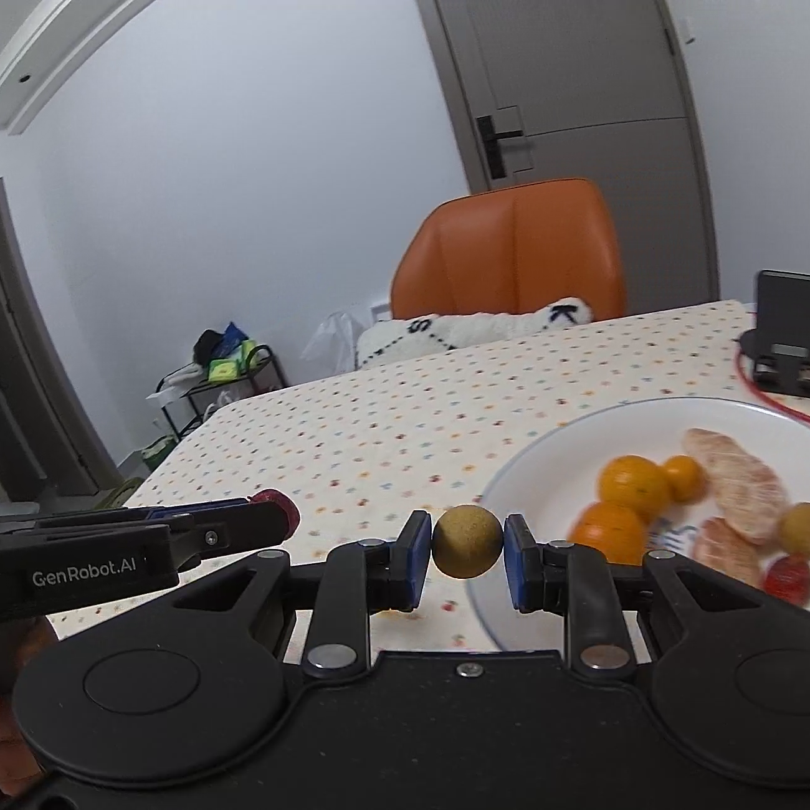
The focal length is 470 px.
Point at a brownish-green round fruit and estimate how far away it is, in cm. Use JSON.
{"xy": [468, 533], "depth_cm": 12.8}
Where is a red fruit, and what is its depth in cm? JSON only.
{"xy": [790, 577], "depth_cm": 15.8}
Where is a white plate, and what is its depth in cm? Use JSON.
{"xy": [547, 482], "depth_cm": 26.3}
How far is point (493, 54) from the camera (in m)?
1.273
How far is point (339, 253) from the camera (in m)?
1.700
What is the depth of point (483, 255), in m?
0.838
